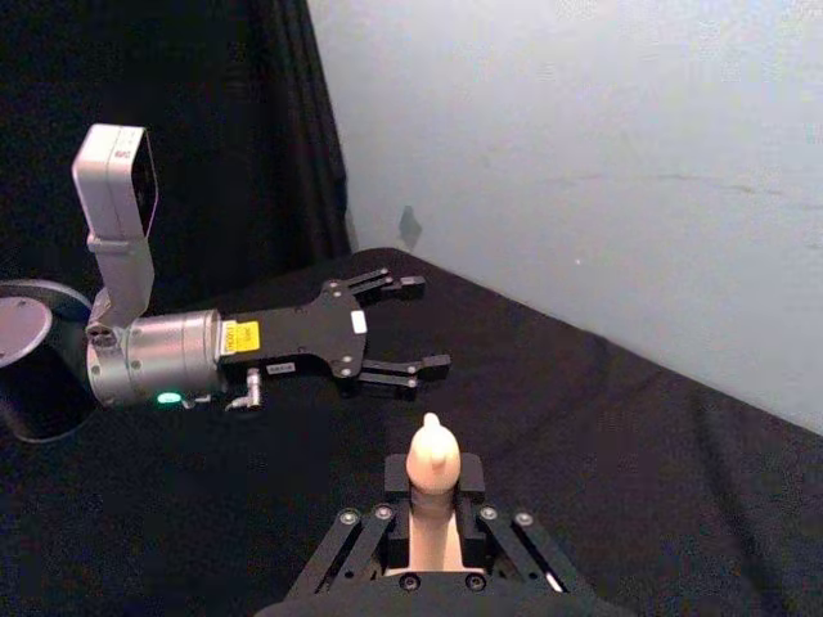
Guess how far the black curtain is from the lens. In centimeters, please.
85 centimeters
